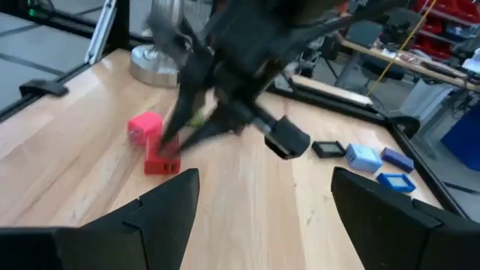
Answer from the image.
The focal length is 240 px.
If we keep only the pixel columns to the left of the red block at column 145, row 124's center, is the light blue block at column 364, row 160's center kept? no
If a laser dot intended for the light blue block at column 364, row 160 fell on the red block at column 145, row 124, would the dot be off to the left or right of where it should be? left
